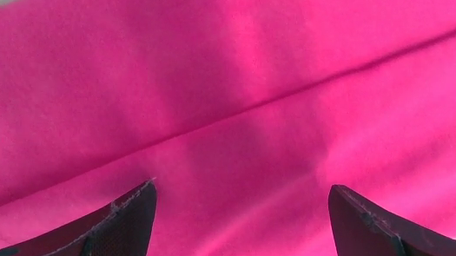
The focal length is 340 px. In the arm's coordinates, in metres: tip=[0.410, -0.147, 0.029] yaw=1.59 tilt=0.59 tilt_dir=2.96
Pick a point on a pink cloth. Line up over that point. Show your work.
Pink cloth: pixel (248, 72)
Spot straight below the gripper: (241, 177)
Offset right in the picture ~ 0.003 m
Offset up in the picture ~ 0.050 m
Picture right, in the arm's axes = (cos(yaw), sin(yaw)) = (cos(1.59), sin(1.59)) = (-0.019, 1.000)
Picture up, in the arm's axes = (-sin(yaw), cos(yaw)) = (-1.000, -0.019)
Move = offset right * picture right + offset up * picture up = 0.003 * (-0.019, 1.000) + 0.050 * (-1.000, -0.019) = (-0.050, 0.002) m
Target = tip + move = (0.410, -0.147) + (-0.050, 0.002) = (0.360, -0.145) m
Length of the move = sqrt((-0.050)**2 + 0.002**2) = 0.050 m
Lined up already (within 0.02 m)? 0.050 >= 0.02, so no
